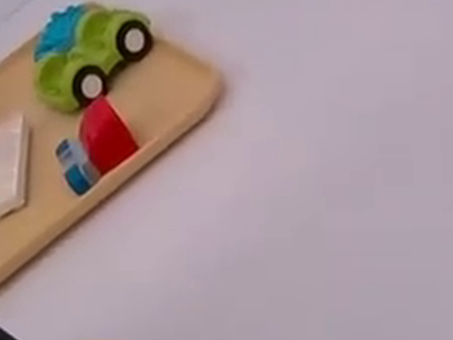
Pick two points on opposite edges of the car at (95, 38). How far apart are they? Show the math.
Physical size ≈ 9.1 cm
Endpoints: (37, 92), (128, 9)
Size in the image = √((128 − 37)² + (92 − 9)²) = 123 px
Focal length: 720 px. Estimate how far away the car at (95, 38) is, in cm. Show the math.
Depth = focal length × physical size ÷ size in the image = 720 × 9.1 ÷ 123 = 53.3 cm
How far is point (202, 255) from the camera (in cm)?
35.5
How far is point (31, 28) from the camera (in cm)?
70.3
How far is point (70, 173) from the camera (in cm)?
44.0
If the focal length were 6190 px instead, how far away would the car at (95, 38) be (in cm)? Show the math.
Depth = focal length × physical size ÷ size in the image = 6190 × 9.1 ÷ 123 = 458.0 cm
